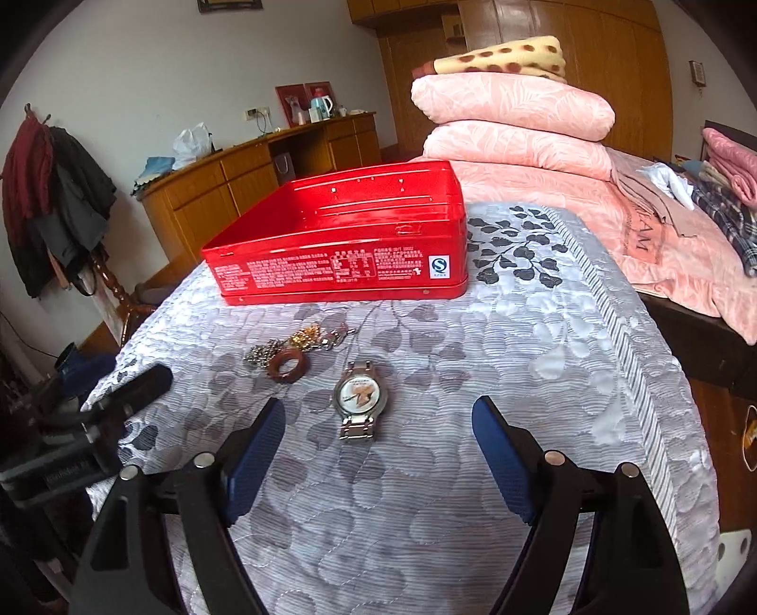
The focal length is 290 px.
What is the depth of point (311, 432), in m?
0.16
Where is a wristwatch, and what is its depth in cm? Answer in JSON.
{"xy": [361, 398], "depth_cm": 15.7}
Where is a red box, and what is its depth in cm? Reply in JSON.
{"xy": [372, 233], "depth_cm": 20.4}
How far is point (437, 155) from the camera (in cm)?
84.3
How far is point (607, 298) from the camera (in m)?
0.20
